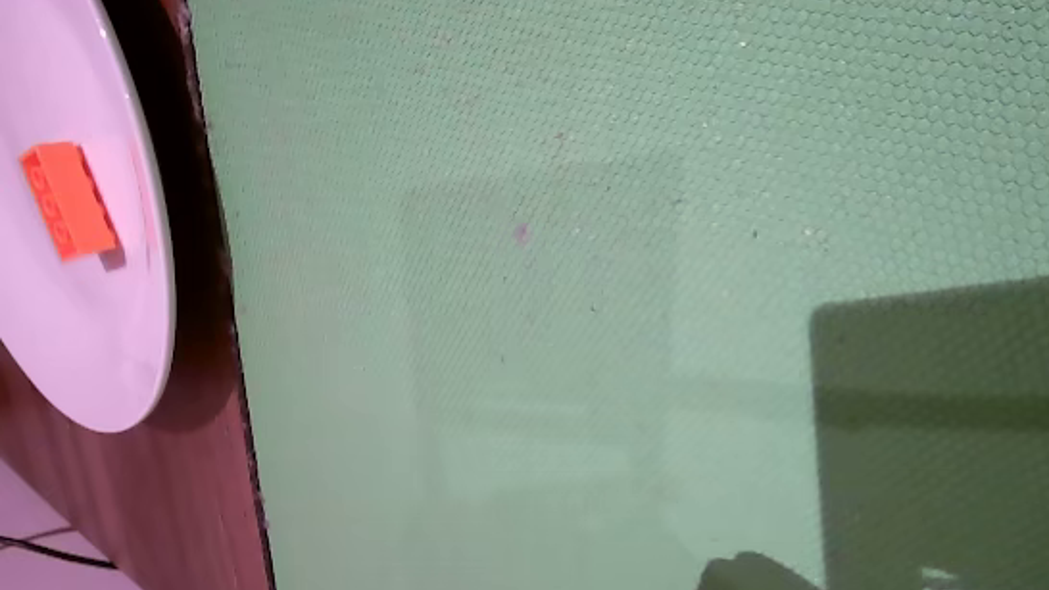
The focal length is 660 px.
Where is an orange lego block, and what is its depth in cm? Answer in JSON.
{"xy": [58, 173], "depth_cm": 21.4}
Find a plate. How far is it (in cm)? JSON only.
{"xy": [87, 321], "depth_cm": 26.2}
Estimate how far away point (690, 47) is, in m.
0.106
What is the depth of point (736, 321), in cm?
11.6
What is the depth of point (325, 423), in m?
0.205
